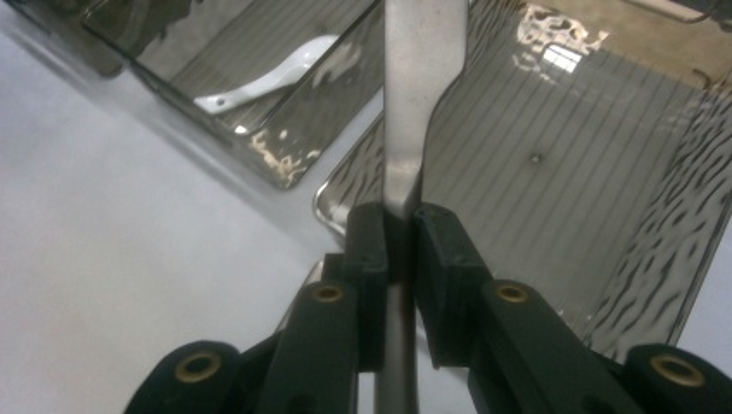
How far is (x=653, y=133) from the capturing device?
0.26m

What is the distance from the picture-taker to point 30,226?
0.27 m

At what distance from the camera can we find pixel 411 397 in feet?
0.31

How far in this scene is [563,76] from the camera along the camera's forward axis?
27.6cm

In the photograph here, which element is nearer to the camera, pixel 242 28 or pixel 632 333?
pixel 632 333

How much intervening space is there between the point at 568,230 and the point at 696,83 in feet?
0.49

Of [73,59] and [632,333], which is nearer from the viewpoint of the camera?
[632,333]

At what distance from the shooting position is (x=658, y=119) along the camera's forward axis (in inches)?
10.16

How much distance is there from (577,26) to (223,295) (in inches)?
12.88

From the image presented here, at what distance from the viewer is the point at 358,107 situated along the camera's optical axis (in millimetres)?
271

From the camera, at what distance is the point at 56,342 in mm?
240

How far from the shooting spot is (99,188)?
0.28m

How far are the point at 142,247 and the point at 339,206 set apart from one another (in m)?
0.17

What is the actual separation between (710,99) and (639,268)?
14.4cm

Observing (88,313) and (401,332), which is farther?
(88,313)

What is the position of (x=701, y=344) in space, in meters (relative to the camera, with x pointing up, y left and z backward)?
(-0.076, -0.186, -0.207)

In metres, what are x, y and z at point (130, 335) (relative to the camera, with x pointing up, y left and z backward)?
(-0.082, 0.150, -0.237)
